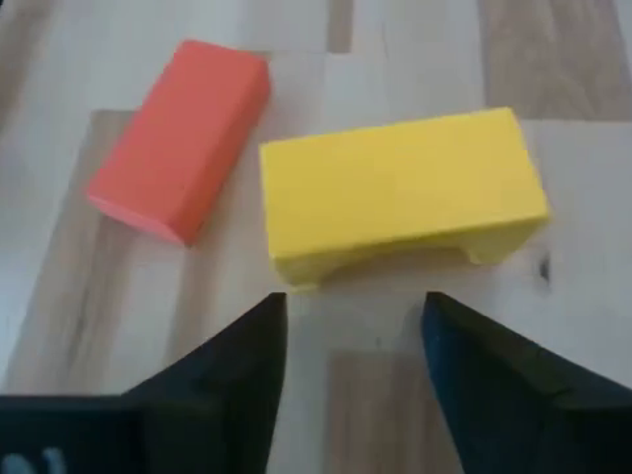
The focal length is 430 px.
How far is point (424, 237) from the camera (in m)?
0.09
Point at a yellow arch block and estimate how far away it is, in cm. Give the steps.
Location: (402, 192)
Opposite edges: (265, 219), (539, 179)
Size in pixels = √((539 − 265)² + (219 − 179)²) = 277 px
Actual size ≈ 6.0 cm
Depth = focal length × actual size ÷ size in pixels = 430 × 6.0 ÷ 277 = 9.3 cm
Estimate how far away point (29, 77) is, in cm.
15.5
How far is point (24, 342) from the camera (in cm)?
11.8
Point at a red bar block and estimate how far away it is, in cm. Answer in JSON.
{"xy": [182, 137], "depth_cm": 12.0}
